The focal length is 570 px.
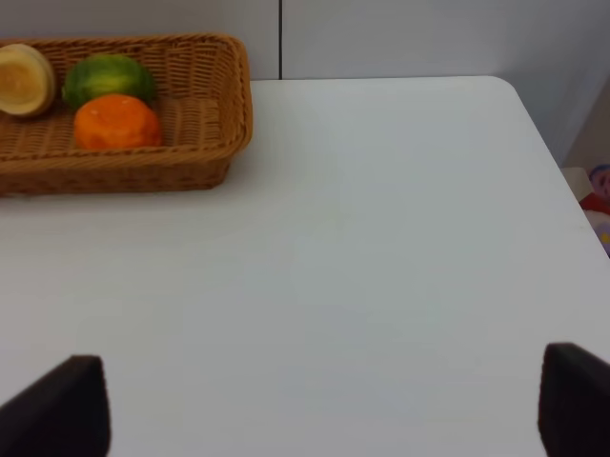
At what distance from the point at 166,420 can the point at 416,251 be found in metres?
0.244

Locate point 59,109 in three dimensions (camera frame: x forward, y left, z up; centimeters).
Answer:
(59.7, 25.1, 12.6)

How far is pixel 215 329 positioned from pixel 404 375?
0.471 ft

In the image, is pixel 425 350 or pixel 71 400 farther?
pixel 425 350

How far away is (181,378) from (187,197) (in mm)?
189

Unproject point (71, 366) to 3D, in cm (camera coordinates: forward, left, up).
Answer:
(11.0, 4.4, -2.5)

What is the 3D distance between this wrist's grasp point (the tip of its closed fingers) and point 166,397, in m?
0.306

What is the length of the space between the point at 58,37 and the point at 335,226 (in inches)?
14.43

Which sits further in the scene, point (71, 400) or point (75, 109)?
point (75, 109)

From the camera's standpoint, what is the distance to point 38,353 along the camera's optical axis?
420 mm

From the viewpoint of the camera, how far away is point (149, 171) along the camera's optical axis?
1.643 feet

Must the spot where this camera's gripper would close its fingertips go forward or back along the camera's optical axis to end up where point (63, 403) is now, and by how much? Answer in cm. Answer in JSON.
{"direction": "back", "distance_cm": 1.9}

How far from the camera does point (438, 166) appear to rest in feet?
1.895

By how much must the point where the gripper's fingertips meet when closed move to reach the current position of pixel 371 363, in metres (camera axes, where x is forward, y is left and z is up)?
(0.299, -0.044, -0.064)

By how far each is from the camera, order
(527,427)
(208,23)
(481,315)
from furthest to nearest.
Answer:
(208,23) > (481,315) > (527,427)

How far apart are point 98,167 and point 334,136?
247 millimetres

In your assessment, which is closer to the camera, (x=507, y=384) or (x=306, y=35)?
(x=507, y=384)

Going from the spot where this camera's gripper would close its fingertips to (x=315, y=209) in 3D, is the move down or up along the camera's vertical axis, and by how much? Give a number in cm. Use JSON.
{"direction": "up", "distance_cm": 5.2}

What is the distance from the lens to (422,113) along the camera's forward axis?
640 millimetres

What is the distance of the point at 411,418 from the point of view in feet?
1.281

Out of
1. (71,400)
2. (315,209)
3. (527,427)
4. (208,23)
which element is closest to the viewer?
(71,400)

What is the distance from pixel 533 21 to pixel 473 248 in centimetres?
31.1

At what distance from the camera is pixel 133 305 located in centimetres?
45.1

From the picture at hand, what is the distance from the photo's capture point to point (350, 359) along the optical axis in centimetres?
42.1

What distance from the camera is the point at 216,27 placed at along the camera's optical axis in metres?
0.624

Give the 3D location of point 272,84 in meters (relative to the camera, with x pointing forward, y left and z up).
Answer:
(0.674, 0.037, 0.174)

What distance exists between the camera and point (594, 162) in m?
0.832
